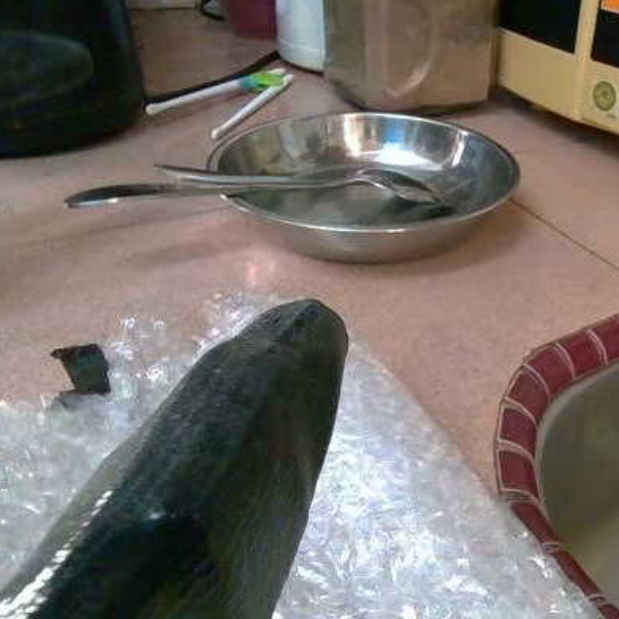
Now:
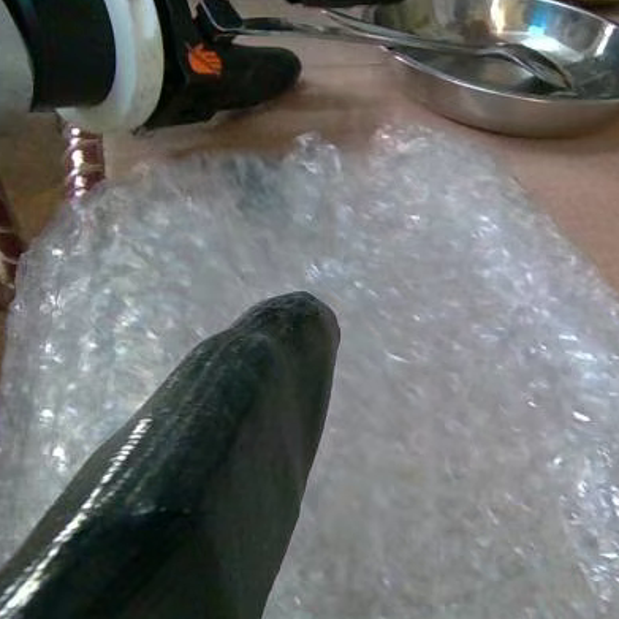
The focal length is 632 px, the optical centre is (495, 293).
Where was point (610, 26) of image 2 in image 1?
[464, 133]
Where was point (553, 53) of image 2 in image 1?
[414, 167]
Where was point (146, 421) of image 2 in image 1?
on the gripper
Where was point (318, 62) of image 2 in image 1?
[171, 214]
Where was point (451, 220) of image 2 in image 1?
hidden
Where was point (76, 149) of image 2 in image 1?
out of view
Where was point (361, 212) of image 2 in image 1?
hidden
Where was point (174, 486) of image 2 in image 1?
on the gripper
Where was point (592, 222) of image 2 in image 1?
[457, 346]
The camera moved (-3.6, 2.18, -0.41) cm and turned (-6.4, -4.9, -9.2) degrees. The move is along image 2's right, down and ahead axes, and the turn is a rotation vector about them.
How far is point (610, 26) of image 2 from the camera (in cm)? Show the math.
In image 1: (464, 133)
Lens distortion: small
Corrected for the turn = (464, 133) rotated by (6.4, 4.9, 9.2) degrees = (551, 57)
Parallax in x = 551 - 610 = -59 px
Pixels from centre = 551 - 495 = 56 px
Depth = (focal length × move right - pixels from centre × move ahead) / parallax = (632 × (-3.6) - 56 × (-0.41)) / (-59) = (-2275.2 - (-22.96)) / (-59) = -2252.24 / (-59) = 38.2 cm
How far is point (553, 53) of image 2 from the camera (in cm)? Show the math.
In image 1: (414, 167)
Lens distortion: small
Corrected for the turn = (414, 167) rotated by (6.4, 4.9, 9.2) degrees = (494, 85)
Parallax in x = 494 - 553 = -59 px
Pixels from centre = 494 - 495 = -1 px
Depth = (focal length × move right - pixels from centre × move ahead) / parallax = (632 × (-3.6) - (-1) × (-0.41)) / (-59) = (-2275.2 - 0.41) / (-59) = -2275.61 / (-59) = 38.6 cm
